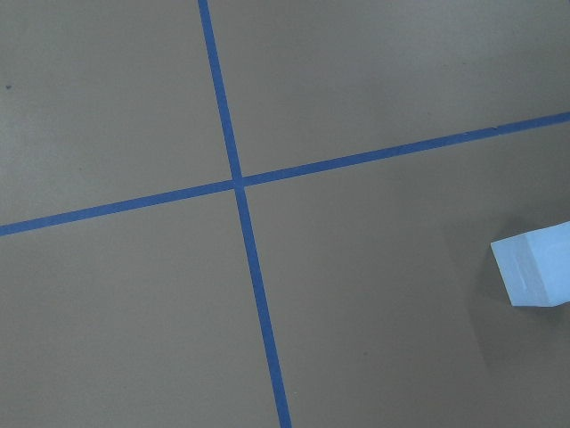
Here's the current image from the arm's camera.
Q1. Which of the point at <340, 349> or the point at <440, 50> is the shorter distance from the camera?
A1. point at <340, 349>

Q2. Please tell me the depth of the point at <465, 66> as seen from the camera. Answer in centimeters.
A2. 45.6

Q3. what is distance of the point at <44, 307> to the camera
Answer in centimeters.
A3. 39.3

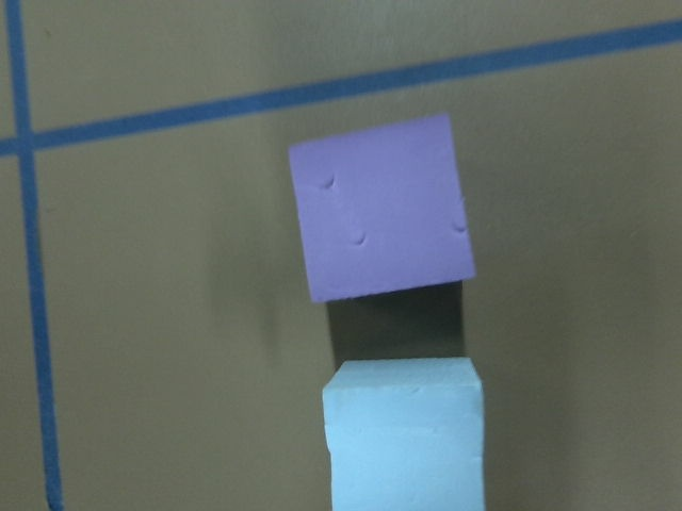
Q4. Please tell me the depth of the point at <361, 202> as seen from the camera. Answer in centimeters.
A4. 18.3

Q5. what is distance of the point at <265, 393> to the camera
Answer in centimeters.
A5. 25.0

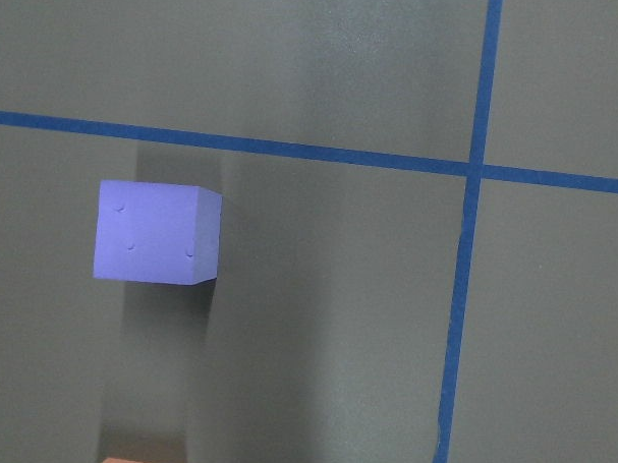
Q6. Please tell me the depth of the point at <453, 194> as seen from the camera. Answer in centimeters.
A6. 33.6

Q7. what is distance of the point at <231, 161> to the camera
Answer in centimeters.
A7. 34.5

